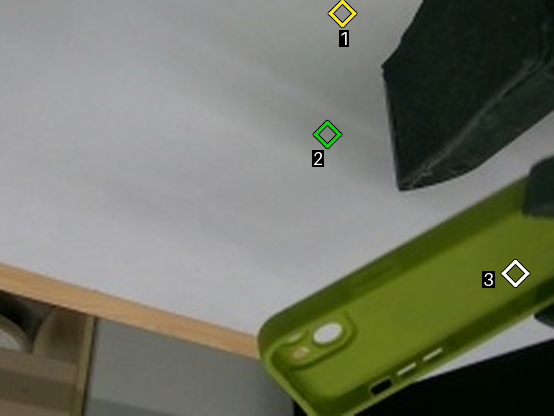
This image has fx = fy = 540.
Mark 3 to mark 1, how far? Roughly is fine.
14 cm
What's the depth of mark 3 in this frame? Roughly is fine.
25 cm
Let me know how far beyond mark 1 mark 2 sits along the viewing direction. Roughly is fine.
6 cm
